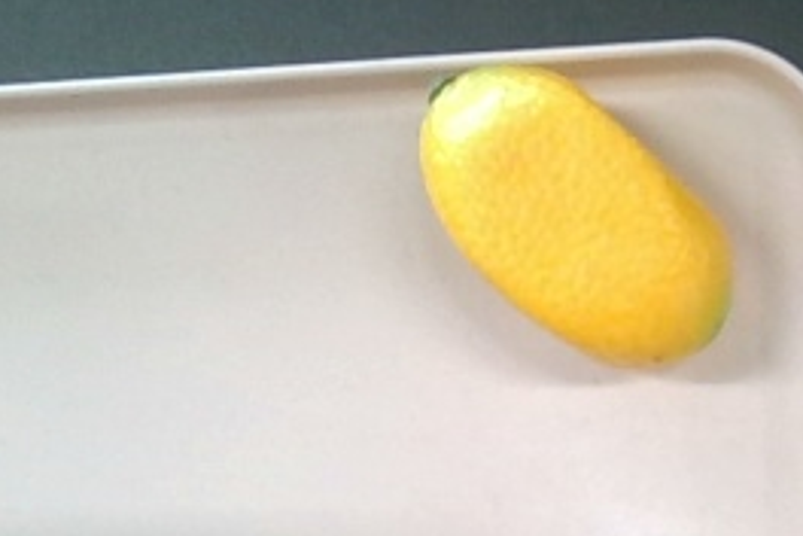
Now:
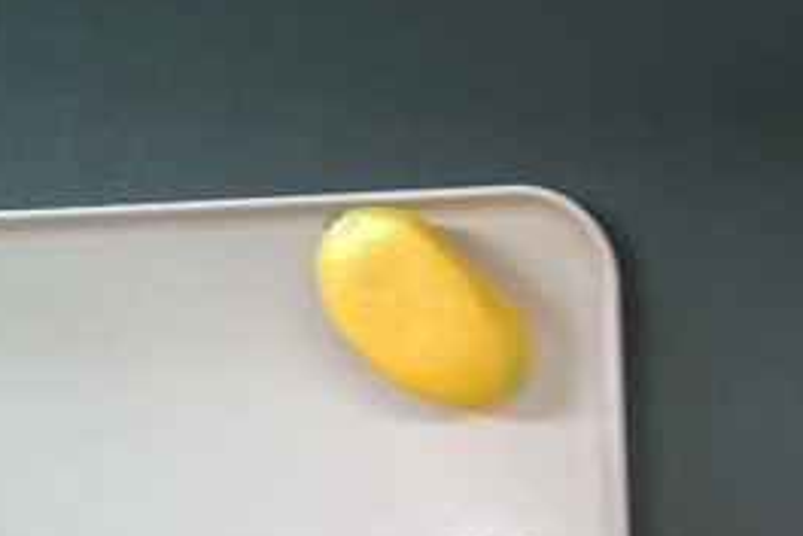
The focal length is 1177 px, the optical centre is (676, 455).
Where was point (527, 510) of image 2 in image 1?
[714, 507]
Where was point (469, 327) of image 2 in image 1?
[656, 238]
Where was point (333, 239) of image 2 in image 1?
[449, 110]
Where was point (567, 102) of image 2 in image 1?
out of view
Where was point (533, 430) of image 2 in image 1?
[723, 395]
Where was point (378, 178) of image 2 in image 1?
[499, 34]
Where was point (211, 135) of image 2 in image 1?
out of view
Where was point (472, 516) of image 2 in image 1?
[635, 517]
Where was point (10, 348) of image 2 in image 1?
out of view
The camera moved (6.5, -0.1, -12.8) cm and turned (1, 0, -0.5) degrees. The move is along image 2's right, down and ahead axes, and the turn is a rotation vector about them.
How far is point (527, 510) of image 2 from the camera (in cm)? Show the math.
Same point in image 1: (714, 507)
Lens distortion: small
Without the rotation = (714, 507) rotated by (-1, 0, 0.5) degrees = (713, 528)
Parallax in x = 713 - 527 = 186 px
Pixels from centre = 713 - 676 = 37 px
Depth = (focal length · move right - pixels from centre · move ahead) / parallax = (1177 · 6.5 - 37 · (-12.8)) / 186 = (7650.5 - (-473.6)) / 186 = 8124.1 / 186 = 43.7 cm
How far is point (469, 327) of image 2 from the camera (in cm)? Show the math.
Same point in image 1: (656, 238)
Lens distortion: small
Without the rotation = (656, 238) rotated by (-1, 0, 0.5) degrees = (658, 259)
Parallax in x = 658 - 469 = 189 px
Pixels from centre = 658 - 676 = -18 px
Depth = (focal length · move right - pixels from centre · move ahead) / parallax = (1177 · 6.5 - (-18) · (-12.8)) / 189 = (7650.5 - 230.4) / 189 = 7420.1 / 189 = 39.3 cm
